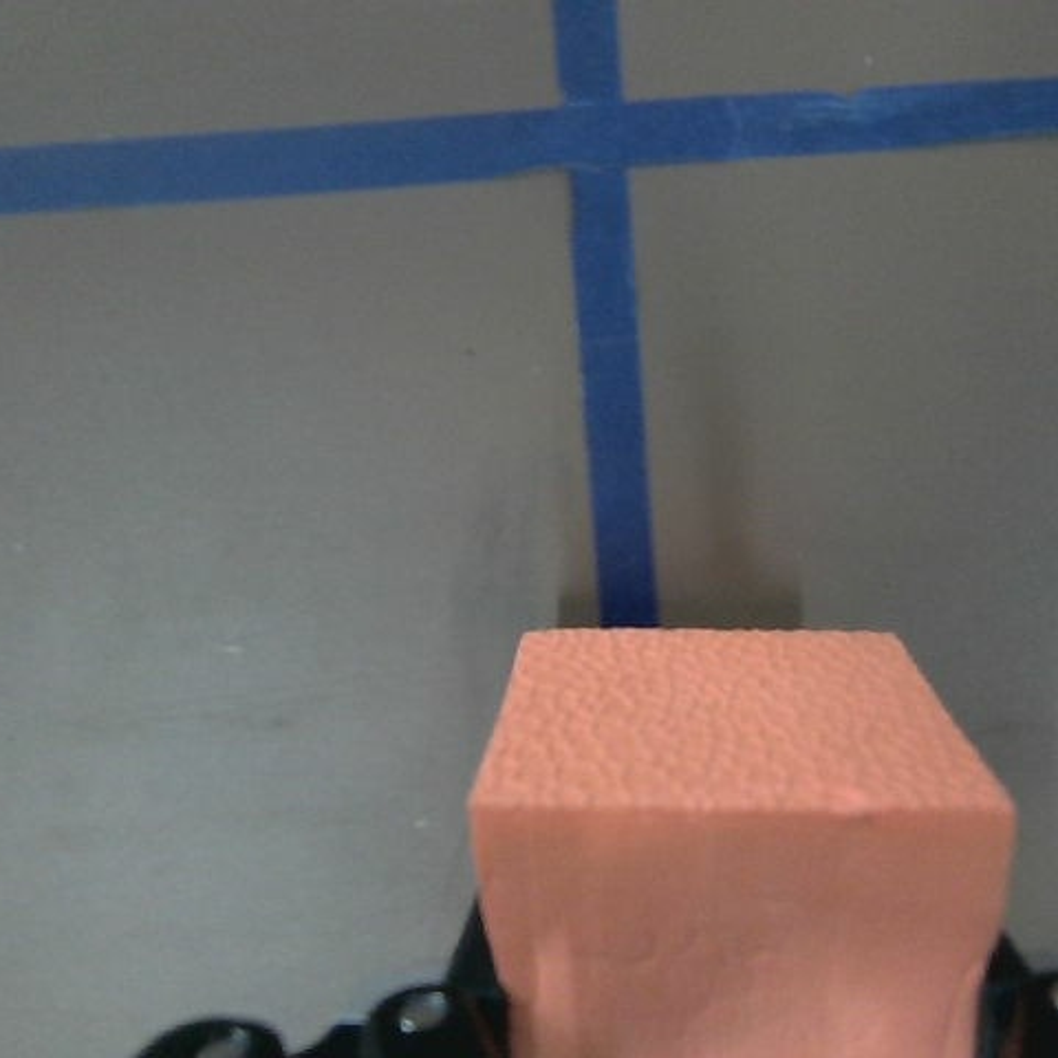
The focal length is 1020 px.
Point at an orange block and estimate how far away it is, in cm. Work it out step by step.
Location: (746, 832)
Edges: (474, 844), (1012, 844)
Apparent size = 1012 - 474 = 538 px
Physical size ~ 6.1 cm
Depth = focal length * physical size / apparent size = 1020 * 6.1 / 538 = 11.6 cm
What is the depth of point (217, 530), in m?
0.175
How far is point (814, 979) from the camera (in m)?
0.119
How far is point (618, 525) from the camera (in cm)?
17.8
